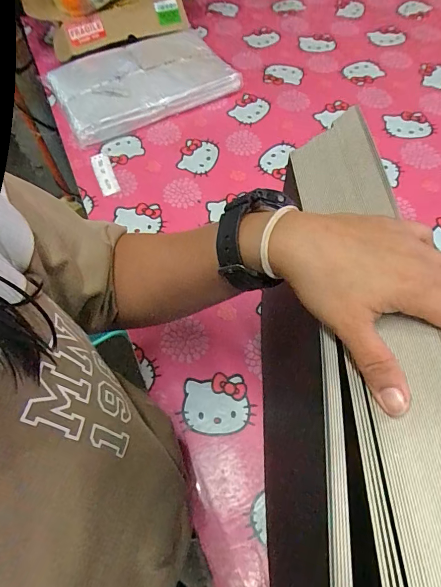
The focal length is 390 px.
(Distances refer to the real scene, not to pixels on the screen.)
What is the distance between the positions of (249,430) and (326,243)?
30.0 centimetres

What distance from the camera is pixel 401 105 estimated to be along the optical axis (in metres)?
0.724

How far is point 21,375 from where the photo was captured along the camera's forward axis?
0.203 meters

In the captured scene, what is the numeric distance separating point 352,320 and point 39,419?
0.175 metres

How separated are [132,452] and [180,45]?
33.19 inches

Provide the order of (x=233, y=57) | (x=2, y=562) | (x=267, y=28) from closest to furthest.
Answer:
(x=2, y=562) < (x=233, y=57) < (x=267, y=28)

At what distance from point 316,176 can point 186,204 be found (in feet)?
1.197

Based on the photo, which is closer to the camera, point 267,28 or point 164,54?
point 164,54

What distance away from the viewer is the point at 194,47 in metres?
0.821

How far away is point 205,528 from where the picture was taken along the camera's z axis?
1.342 feet

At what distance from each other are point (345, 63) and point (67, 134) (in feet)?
1.912

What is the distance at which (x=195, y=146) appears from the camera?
2.319ft

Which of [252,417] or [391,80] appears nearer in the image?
[252,417]

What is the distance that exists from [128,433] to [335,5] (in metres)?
1.108

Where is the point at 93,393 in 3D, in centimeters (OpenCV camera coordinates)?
(-7.8, 6.1, 23.8)

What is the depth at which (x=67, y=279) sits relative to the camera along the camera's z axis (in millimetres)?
281

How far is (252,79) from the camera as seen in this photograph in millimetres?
811

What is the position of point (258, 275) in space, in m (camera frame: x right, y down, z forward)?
(0.025, -0.011, 0.250)

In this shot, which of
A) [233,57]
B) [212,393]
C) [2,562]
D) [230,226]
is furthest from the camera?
[233,57]

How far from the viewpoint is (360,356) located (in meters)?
0.212

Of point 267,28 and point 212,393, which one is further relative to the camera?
point 267,28

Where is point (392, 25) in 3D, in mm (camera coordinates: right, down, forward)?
(385, -601, 874)

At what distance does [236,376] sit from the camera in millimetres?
487
